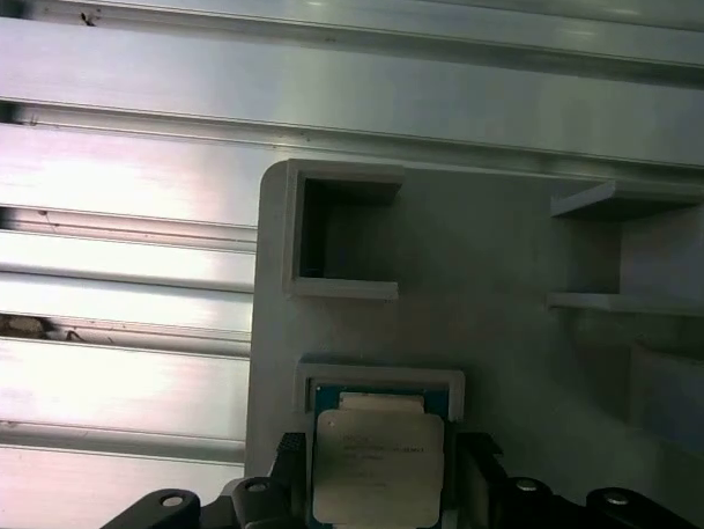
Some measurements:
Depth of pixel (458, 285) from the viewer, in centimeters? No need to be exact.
17 centimeters or so.
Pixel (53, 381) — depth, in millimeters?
Depth: 171 millimeters.
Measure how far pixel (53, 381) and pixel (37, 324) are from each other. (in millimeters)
roughly 23 millimeters
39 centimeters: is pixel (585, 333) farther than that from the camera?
no
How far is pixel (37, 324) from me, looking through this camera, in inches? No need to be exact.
About 7 inches from the camera.
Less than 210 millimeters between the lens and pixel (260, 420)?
yes
